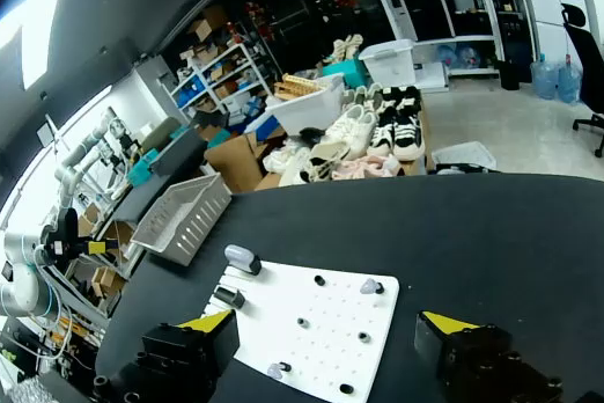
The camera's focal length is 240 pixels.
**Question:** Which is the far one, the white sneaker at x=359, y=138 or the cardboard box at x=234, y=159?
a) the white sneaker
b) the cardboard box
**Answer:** b)

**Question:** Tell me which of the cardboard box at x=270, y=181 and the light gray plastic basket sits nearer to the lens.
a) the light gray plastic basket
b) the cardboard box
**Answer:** a)

